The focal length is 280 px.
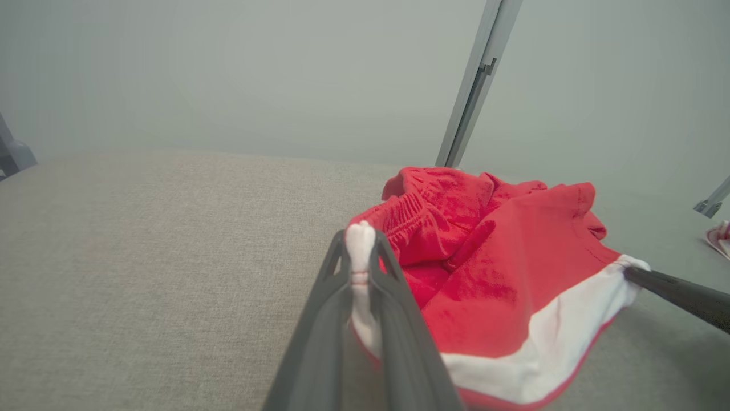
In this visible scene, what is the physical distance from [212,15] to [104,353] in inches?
22.76

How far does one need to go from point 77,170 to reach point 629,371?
533 mm

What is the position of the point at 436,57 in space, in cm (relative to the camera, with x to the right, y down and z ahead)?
(15.2, -34.5, 58.8)

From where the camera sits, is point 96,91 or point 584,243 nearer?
point 584,243

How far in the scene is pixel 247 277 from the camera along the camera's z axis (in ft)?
0.657

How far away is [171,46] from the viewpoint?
50.6 centimetres

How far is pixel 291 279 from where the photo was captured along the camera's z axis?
203 millimetres

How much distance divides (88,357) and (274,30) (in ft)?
1.881

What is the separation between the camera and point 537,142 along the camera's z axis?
0.729 meters

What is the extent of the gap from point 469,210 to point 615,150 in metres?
0.859

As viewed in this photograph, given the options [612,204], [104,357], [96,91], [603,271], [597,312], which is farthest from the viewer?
[96,91]

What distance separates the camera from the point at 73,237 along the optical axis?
0.690ft

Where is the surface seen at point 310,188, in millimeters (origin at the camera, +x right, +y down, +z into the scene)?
(-61, -35, 311)

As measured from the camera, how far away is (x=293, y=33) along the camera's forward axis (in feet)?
1.728

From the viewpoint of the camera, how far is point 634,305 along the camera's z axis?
232mm

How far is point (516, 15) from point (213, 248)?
28.29 inches

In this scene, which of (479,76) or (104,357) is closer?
(104,357)

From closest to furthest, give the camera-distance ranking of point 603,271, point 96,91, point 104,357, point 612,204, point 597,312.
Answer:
point 104,357, point 597,312, point 603,271, point 612,204, point 96,91

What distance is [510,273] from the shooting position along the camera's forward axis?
0.484 ft

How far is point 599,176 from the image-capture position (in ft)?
2.638

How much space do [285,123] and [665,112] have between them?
984 mm

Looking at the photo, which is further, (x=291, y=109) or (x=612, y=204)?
(x=291, y=109)

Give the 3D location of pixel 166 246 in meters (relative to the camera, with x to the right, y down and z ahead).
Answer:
(-0.154, 0.021, 0.214)
